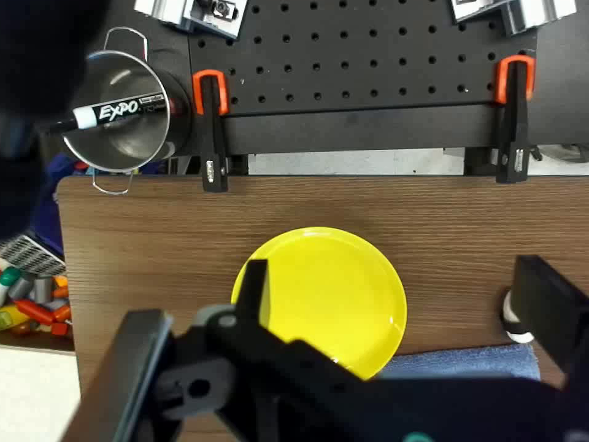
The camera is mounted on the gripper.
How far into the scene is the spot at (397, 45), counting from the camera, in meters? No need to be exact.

approximately 0.44 meters

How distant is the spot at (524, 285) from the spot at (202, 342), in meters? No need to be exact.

approximately 0.11 meters

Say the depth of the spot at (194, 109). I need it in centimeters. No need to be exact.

approximately 47 centimeters

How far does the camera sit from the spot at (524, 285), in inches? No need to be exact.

approximately 6 inches

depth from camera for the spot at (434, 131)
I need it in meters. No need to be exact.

approximately 0.45 meters

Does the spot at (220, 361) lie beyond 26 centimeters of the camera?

no

